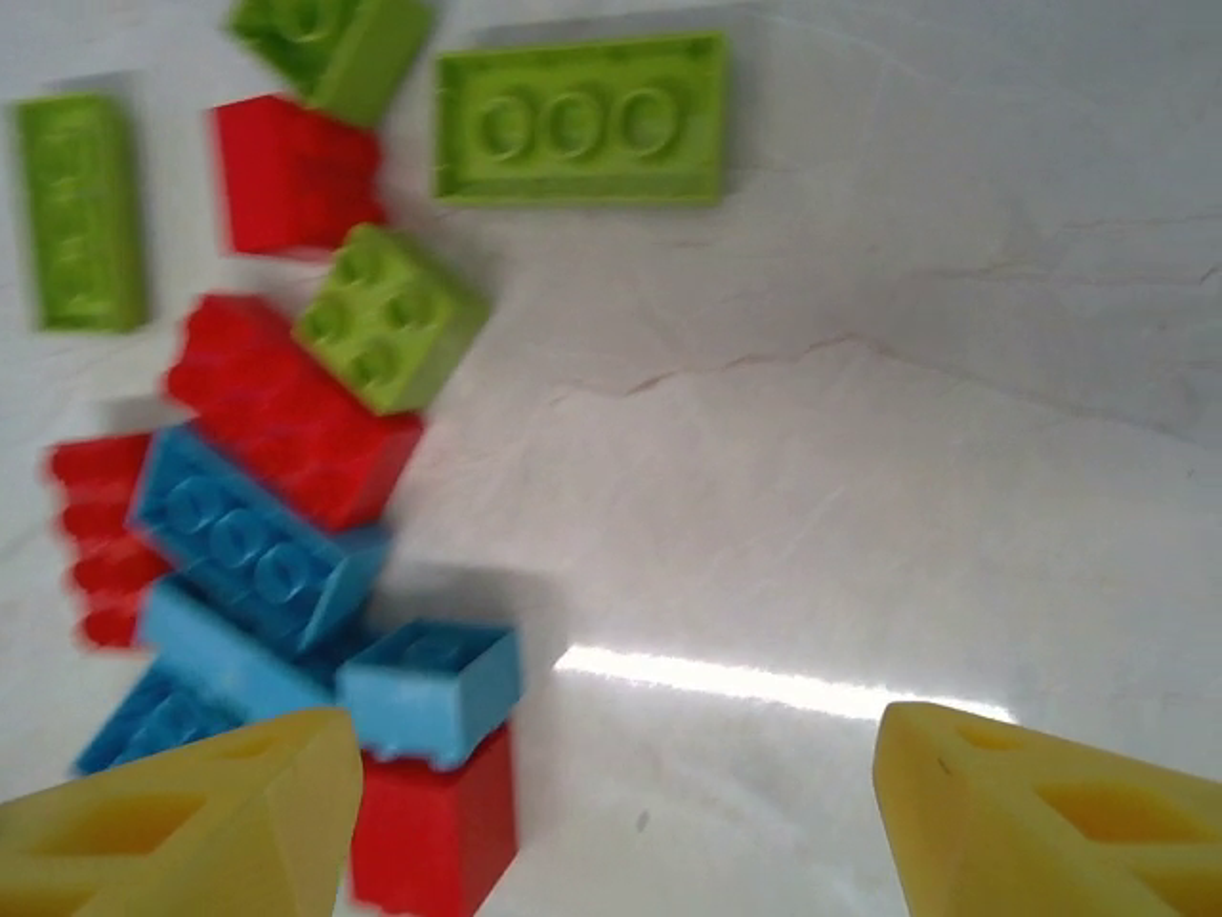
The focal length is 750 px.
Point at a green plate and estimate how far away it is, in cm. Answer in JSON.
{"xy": [583, 119], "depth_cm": 15.7}
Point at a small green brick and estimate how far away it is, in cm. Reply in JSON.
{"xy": [392, 318], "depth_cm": 16.7}
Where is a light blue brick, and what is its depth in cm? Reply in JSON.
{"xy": [430, 692], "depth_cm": 16.6}
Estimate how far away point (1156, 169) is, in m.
0.133
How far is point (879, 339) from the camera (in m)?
0.153
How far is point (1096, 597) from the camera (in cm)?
14.7
